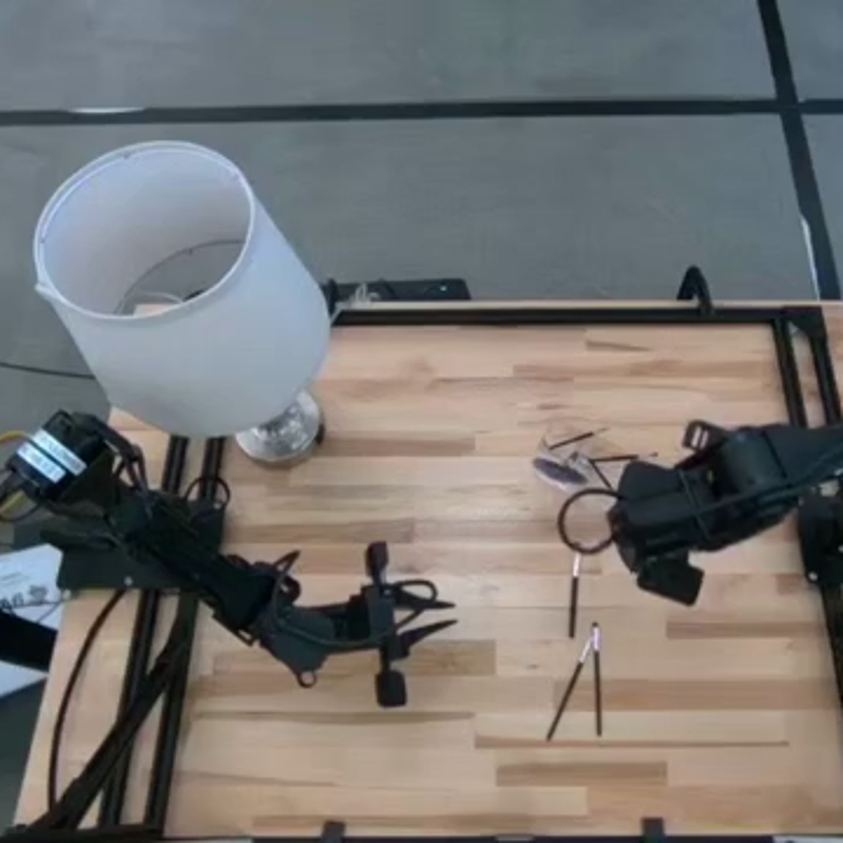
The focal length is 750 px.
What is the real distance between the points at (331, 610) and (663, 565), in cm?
37.1
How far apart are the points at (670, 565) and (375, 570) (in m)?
0.333
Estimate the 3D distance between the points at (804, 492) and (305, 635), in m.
0.488
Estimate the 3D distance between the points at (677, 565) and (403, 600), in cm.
31.4
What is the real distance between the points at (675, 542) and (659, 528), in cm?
2.0
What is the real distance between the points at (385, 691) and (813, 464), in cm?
51.3
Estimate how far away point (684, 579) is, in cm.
74.0
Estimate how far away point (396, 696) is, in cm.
82.0
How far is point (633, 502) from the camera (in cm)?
65.0
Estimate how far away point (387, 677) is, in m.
0.823
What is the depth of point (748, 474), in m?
0.585
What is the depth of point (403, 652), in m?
0.844
